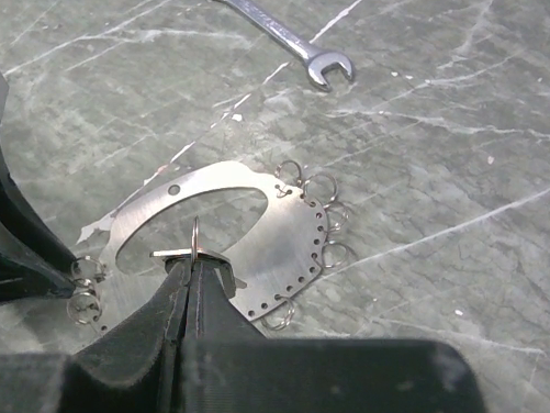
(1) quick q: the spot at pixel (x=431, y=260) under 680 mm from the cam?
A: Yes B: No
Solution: A
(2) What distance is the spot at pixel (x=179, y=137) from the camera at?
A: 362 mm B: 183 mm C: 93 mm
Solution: A
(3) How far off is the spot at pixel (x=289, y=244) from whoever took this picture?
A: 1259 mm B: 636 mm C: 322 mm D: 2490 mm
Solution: C
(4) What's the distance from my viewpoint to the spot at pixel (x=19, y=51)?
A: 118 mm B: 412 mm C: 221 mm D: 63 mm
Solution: B
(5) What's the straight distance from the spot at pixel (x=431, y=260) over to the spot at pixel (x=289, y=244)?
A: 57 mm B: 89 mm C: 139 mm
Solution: B
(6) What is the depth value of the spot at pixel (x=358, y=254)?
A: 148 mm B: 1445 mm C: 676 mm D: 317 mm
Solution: D
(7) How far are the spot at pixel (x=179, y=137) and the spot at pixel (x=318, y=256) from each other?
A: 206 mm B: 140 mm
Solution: B
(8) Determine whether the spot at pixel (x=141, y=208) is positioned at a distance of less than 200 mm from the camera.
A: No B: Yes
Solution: A
